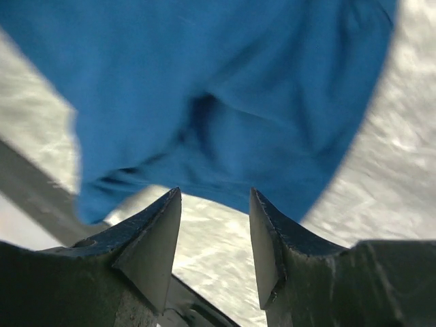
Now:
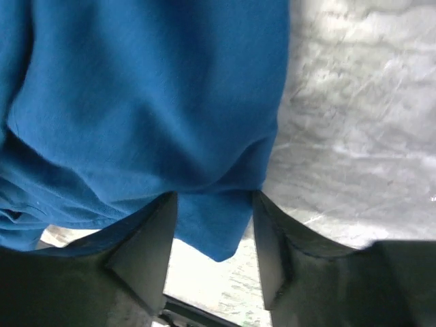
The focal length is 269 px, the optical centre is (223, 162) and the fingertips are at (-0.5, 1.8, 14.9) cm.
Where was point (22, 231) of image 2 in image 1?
[115, 192]
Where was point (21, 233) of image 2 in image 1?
[113, 193]
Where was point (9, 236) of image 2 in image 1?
[103, 195]
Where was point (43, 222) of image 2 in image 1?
[144, 184]
